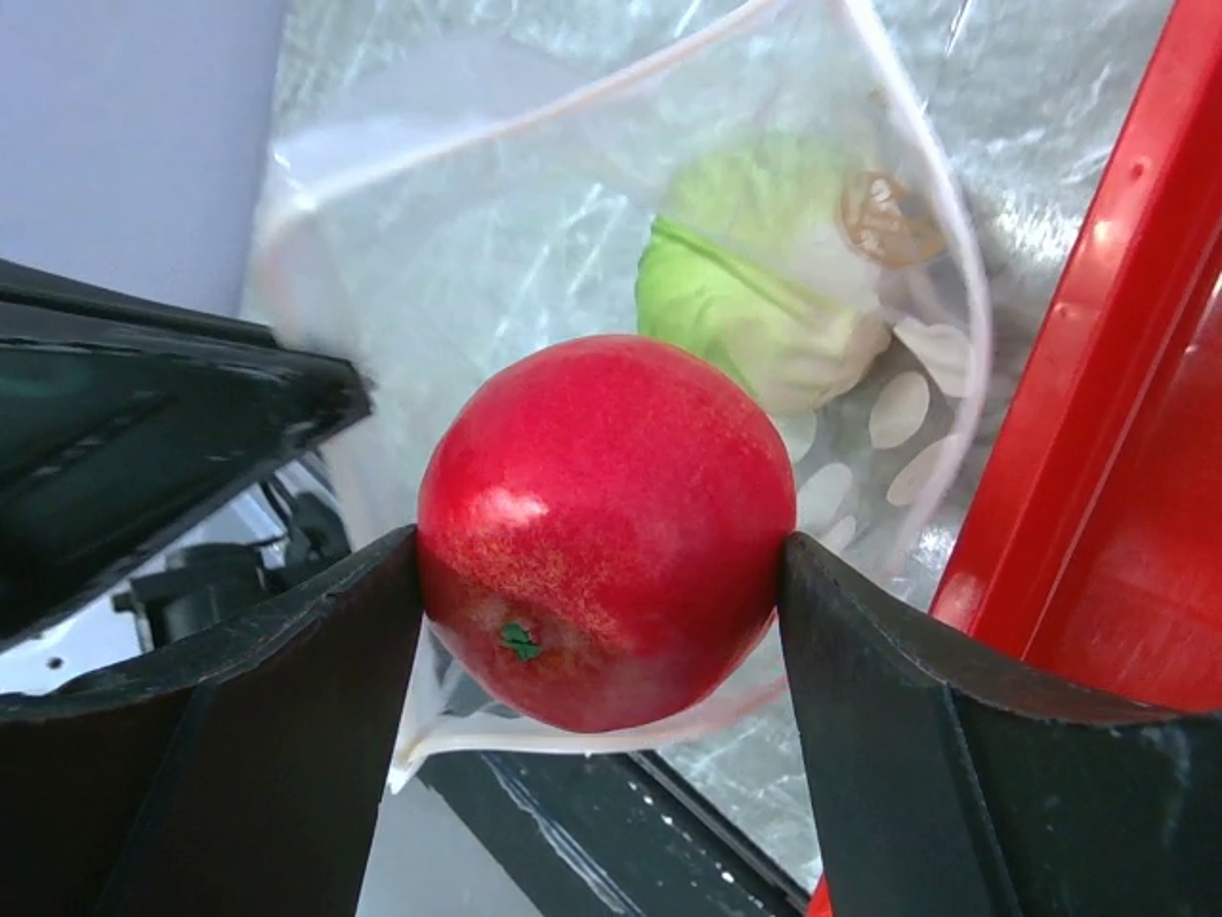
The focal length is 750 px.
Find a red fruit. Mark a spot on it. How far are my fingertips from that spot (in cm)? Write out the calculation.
Where the fingertips would meet: at (599, 548), depth: about 14.9 cm
Red fruit: at (608, 511), depth: about 12.3 cm
Forward = object depth - fingertip depth = 12.3 - 14.9 = -2.6 cm
Right of the fingertips: about 0.2 cm
Down from the fingertips: about -0.9 cm
Straight-line distance = sqrt(forward^2 + right^2 + down^2) = sqrt((-2.6)^2 + 0.2^2 + (-0.9)^2) = 2.8 cm
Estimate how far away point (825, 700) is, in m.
0.112
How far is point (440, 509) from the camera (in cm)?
13.4
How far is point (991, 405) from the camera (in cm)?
26.9
